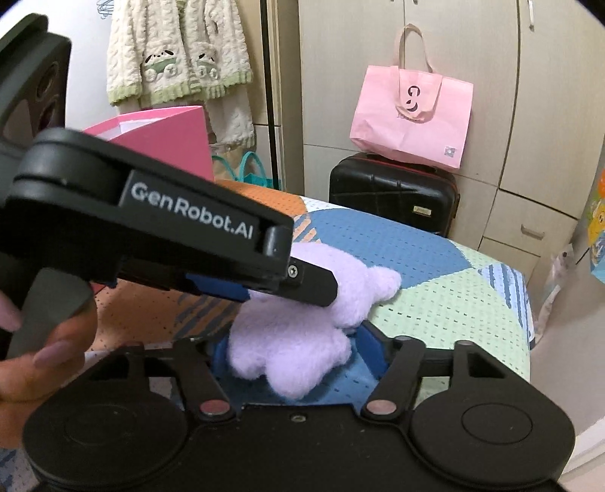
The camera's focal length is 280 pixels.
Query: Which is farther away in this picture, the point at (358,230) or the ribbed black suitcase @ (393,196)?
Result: ribbed black suitcase @ (393,196)
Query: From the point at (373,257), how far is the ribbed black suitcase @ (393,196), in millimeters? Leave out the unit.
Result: 527
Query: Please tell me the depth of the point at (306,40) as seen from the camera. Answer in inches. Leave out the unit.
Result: 28.3
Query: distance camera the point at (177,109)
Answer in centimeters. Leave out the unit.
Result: 24.8
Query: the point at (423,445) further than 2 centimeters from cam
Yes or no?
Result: Yes.
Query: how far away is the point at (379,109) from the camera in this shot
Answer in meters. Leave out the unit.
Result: 0.670
